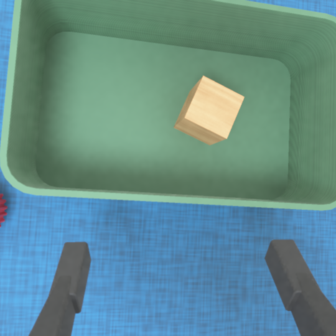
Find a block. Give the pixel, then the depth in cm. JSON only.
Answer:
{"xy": [209, 111], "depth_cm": 16.9}

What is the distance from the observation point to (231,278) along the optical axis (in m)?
0.200

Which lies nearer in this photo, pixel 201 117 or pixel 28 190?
pixel 28 190

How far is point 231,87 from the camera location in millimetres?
205

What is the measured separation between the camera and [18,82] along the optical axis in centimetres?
13.3

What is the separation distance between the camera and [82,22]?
17.2 centimetres

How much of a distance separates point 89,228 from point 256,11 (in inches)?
6.49

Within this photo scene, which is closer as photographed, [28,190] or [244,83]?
[28,190]

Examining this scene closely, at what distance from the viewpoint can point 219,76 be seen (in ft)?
0.667

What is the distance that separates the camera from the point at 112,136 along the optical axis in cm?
18.5

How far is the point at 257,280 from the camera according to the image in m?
0.204

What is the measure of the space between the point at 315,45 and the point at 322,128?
54mm

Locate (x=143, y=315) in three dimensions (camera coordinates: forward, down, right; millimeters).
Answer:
(185, 99, -17)

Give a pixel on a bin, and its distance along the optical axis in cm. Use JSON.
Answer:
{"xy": [137, 84], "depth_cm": 19.0}

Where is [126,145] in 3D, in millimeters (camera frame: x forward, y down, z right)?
(186, -15, -28)

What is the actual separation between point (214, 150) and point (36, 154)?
0.121m

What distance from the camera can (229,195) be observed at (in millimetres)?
200

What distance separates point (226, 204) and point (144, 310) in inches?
3.90

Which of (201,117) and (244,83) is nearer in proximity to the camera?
(201,117)
